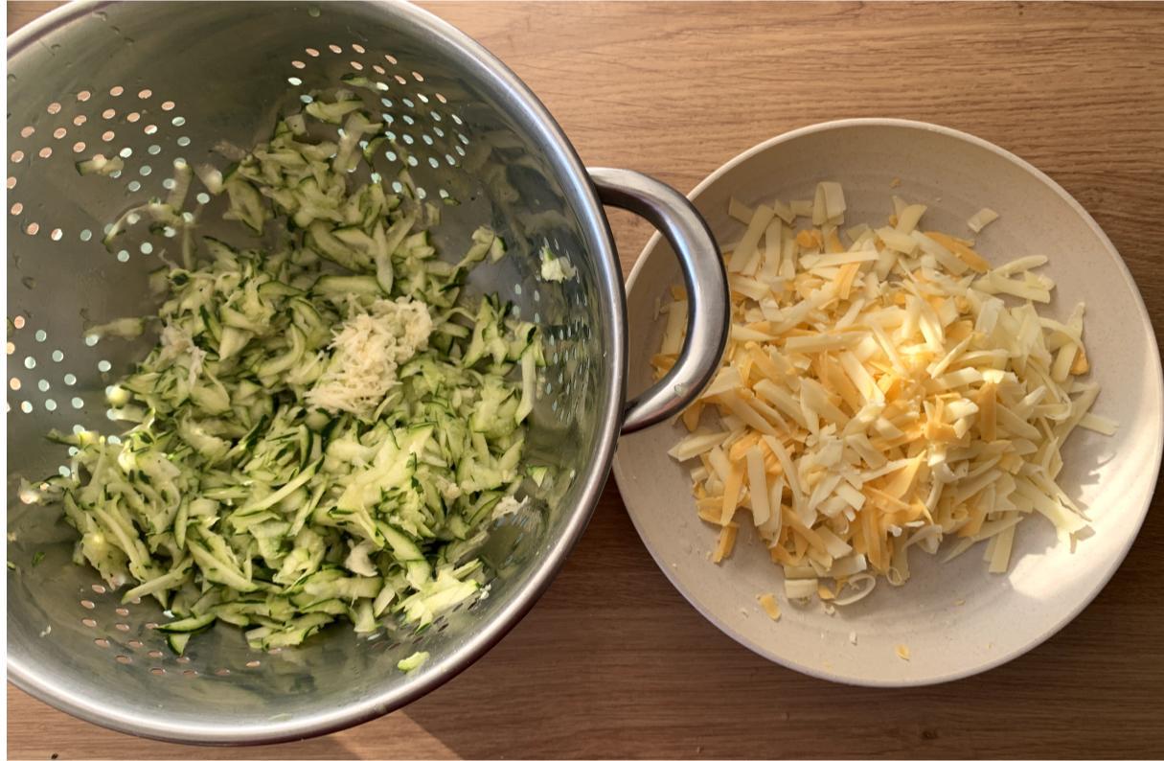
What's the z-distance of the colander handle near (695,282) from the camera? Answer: The estimated depth of the colander handle near (695,282) from the camera is 43.0 centimetres.
